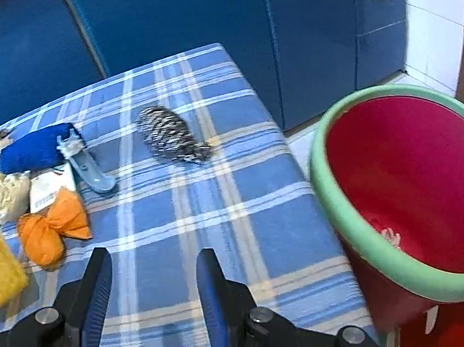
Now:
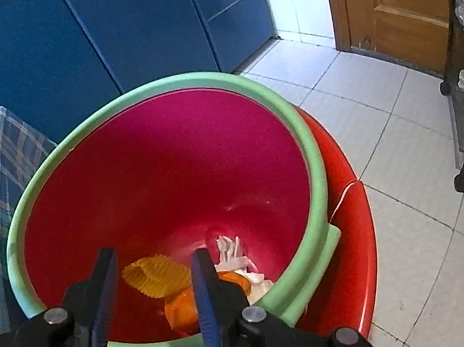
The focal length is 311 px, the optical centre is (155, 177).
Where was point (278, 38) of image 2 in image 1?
[404, 72]
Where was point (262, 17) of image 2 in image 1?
[398, 49]
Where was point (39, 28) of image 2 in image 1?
out of view
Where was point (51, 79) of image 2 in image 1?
[225, 38]
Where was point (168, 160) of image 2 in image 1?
[391, 149]
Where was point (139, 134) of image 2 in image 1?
[384, 120]
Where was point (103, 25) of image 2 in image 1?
[281, 6]
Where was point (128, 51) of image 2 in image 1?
[293, 38]
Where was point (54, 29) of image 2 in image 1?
out of view
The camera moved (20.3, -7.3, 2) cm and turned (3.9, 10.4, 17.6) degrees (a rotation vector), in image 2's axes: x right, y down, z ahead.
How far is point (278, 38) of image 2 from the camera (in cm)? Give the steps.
Same point in image 1: (404, 72)
Lens distortion: too large to triangulate
Estimated depth ≈ 121.7 cm
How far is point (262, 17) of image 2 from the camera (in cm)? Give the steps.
Same point in image 1: (398, 49)
Lens distortion: too large to triangulate
Estimated depth ≈ 111.1 cm
